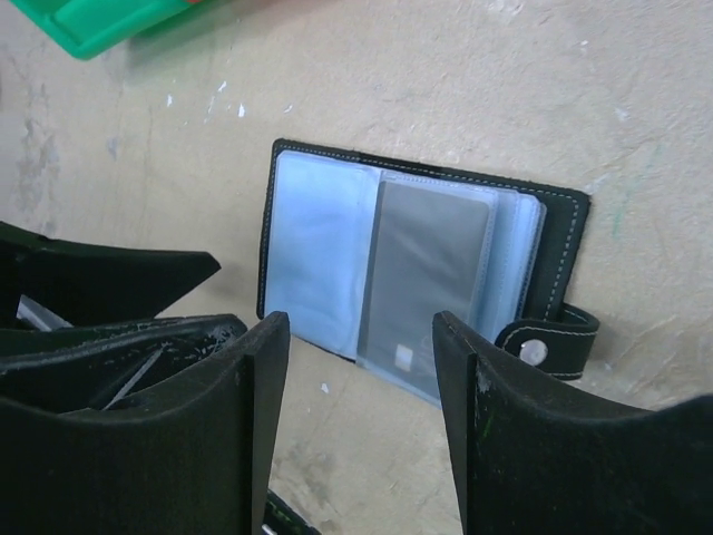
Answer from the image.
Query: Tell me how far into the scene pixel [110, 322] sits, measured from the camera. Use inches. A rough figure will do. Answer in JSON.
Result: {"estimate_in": 9}
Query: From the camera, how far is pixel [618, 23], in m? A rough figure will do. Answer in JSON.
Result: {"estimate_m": 0.14}
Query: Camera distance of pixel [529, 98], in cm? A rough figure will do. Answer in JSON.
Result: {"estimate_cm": 16}
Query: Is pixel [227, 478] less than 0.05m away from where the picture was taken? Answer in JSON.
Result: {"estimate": false}
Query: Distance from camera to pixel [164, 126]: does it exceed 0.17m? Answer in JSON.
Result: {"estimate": true}
